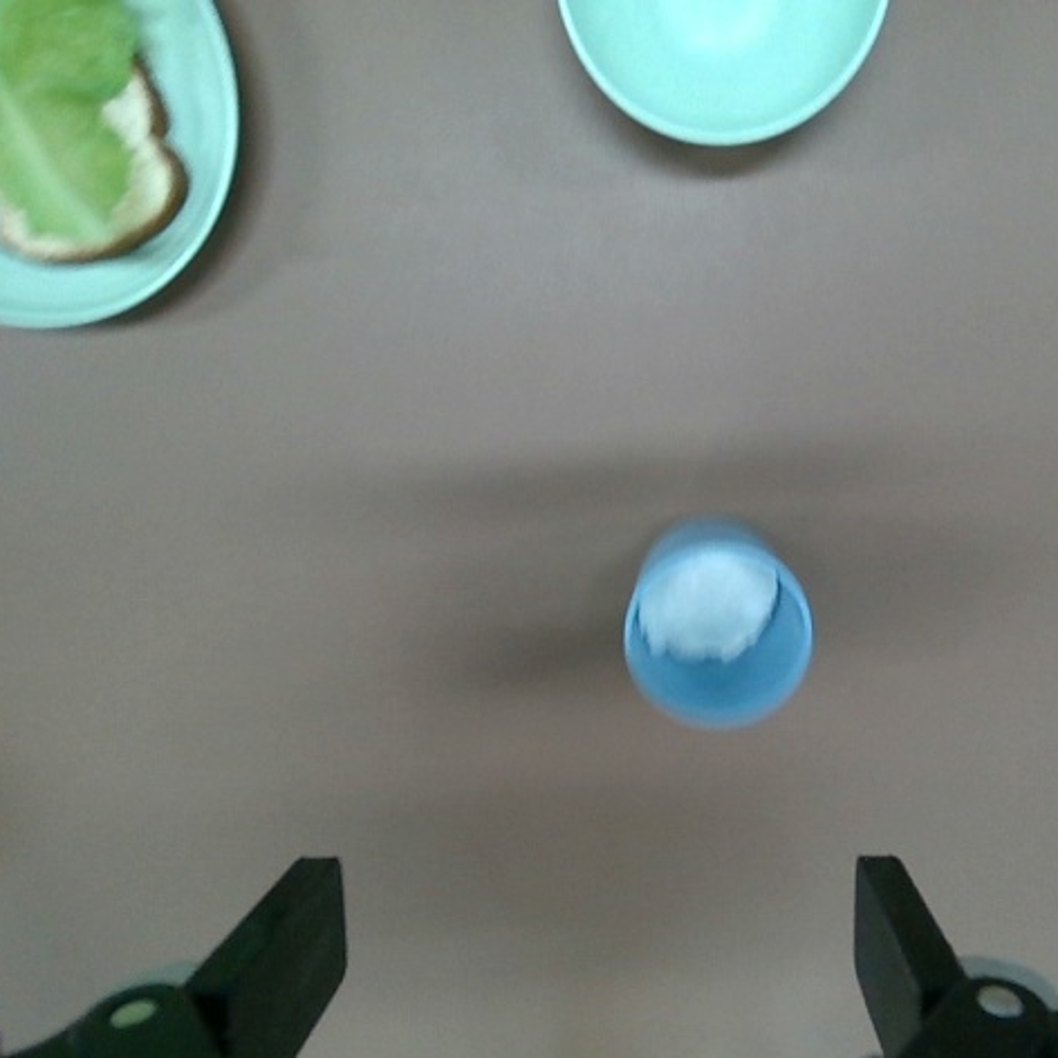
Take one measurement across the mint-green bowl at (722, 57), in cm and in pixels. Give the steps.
True size ≈ 10.8 cm
Opposite edges: (588, 73), (857, 73)
Size in the image = 857 - 588 = 269 px
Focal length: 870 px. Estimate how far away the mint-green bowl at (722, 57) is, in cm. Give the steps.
Distance = focal length * true size / size in the image = 870 * 10.8 / 269 = 34.9 cm
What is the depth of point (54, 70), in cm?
36.7
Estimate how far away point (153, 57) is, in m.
0.386
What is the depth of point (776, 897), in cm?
52.0
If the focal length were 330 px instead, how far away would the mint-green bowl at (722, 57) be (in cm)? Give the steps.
Distance = focal length * true size / size in the image = 330 * 10.8 / 269 = 13.2 cm
